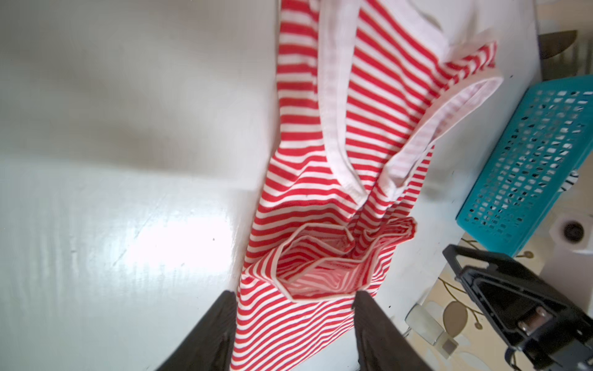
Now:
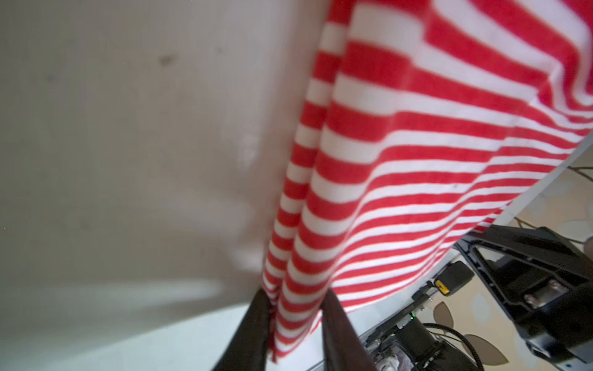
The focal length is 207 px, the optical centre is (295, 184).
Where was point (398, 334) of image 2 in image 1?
out of view
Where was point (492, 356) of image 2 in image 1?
out of view
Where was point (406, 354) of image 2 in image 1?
out of view
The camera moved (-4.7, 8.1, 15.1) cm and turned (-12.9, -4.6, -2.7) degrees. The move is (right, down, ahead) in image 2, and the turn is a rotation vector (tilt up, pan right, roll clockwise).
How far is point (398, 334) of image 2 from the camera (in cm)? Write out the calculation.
In image 1: out of view, so can't triangulate
Depth ≈ 42.8 cm
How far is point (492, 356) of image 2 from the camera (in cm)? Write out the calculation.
In image 1: out of view, so can't triangulate
Depth ≈ 56.8 cm
